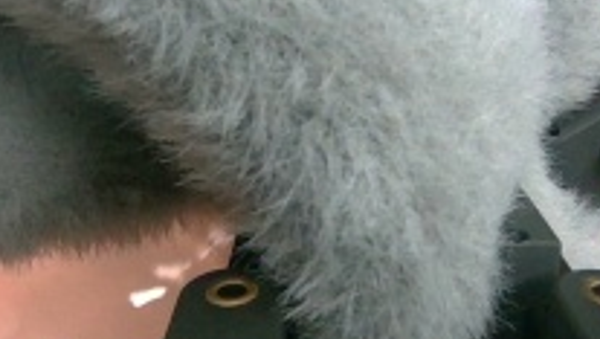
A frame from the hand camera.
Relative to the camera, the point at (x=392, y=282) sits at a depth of 7.4 centimeters.
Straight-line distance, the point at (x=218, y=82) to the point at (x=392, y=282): 3.1 centimeters.
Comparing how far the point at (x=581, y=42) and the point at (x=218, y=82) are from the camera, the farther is the point at (x=581, y=42).
